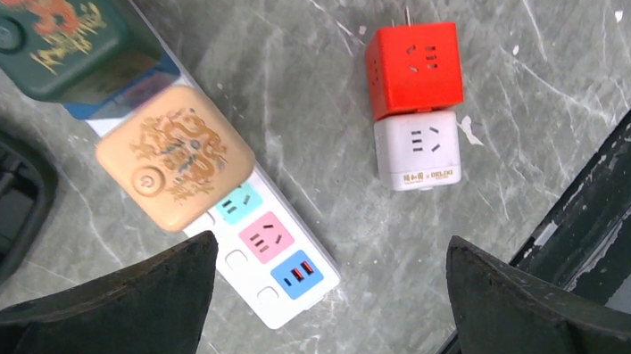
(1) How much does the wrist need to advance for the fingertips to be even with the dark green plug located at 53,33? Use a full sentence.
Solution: The approach depth from the fingertips to the dark green plug located at 53,33 is about 77 millimeters.
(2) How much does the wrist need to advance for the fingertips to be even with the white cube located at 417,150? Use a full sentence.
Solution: The approach depth from the fingertips to the white cube located at 417,150 is about 131 millimeters.
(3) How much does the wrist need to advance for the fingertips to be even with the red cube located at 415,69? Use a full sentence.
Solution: The approach depth from the fingertips to the red cube located at 415,69 is about 165 millimeters.
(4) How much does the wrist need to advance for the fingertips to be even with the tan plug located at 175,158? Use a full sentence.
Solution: The approach depth from the fingertips to the tan plug located at 175,158 is about 49 millimeters.
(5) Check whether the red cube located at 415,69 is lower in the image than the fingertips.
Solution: No.
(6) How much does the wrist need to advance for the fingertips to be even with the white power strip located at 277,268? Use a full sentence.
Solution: The approach depth from the fingertips to the white power strip located at 277,268 is about 76 millimeters.
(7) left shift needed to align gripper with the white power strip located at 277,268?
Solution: Yes
